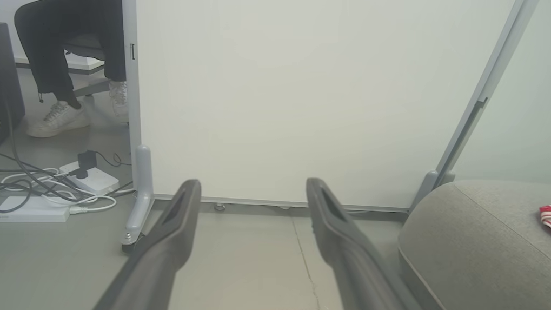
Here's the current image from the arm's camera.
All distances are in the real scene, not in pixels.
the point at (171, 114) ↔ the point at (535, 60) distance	1051 millimeters
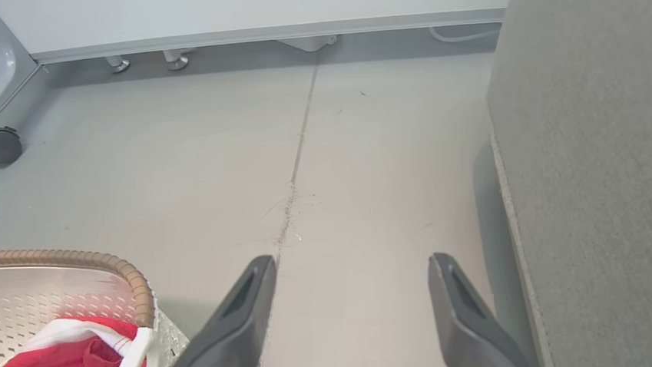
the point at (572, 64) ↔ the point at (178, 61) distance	649 millimeters
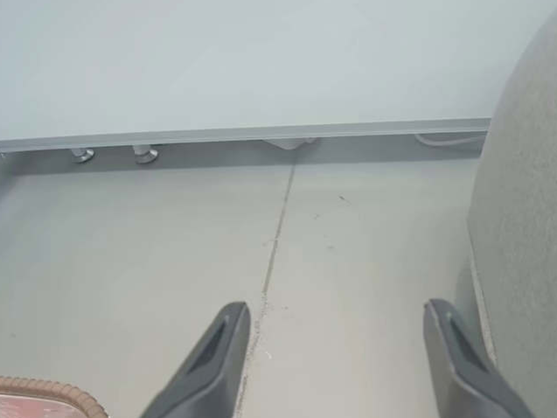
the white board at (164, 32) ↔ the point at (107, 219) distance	273 millimeters
